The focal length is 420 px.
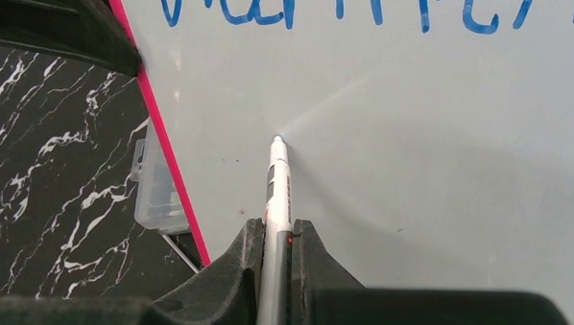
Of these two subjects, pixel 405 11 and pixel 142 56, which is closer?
pixel 405 11

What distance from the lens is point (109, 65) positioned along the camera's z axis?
20.9 centimetres

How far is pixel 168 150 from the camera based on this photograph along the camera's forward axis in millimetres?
234

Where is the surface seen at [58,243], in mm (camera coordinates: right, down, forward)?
(-221, 79, 406)

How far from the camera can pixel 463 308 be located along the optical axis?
33 millimetres

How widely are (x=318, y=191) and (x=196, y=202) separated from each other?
79mm

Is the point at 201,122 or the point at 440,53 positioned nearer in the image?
the point at 440,53

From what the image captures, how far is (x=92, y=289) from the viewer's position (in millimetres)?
370

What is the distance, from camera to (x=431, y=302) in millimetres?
33

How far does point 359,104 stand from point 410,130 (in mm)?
25

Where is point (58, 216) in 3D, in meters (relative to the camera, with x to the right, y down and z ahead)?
(-0.229, 0.054, 0.422)

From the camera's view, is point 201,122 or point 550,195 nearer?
point 550,195

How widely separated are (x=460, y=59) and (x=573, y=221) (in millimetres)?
89

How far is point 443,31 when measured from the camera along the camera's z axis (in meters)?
0.152

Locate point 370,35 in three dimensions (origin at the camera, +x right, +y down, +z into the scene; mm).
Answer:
(33, -49, 163)

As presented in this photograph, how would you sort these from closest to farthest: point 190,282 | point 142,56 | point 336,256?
1. point 190,282
2. point 142,56
3. point 336,256

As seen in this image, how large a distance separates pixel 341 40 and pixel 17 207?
42.5 cm

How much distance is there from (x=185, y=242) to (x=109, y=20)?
0.211m

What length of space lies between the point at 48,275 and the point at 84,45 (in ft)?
0.909

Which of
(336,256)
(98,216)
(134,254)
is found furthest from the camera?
(98,216)

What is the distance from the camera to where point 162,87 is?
21.3cm

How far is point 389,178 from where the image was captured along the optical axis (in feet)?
0.643

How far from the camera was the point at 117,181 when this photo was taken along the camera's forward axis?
16.44 inches
